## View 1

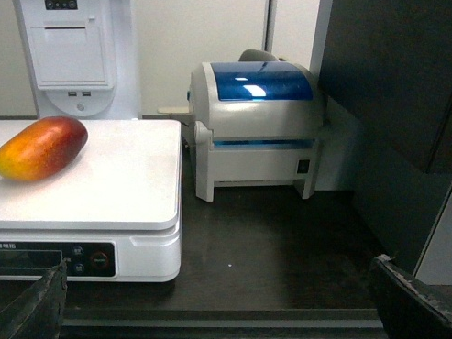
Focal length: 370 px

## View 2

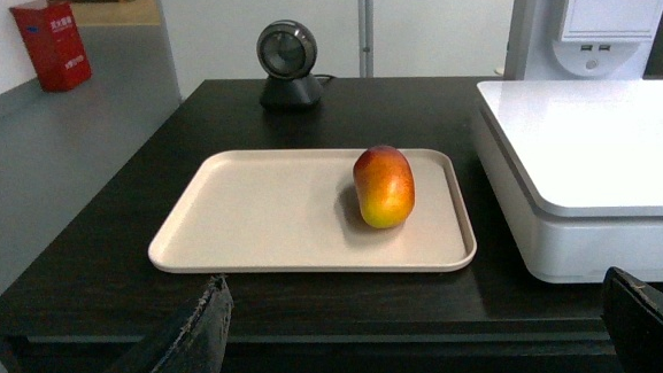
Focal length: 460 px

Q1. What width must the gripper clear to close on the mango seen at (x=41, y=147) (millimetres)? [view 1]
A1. 59

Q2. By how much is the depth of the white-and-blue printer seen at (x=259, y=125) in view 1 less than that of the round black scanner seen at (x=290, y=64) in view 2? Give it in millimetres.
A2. 236

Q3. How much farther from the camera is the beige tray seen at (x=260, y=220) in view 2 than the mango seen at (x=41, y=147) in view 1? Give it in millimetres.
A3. 86

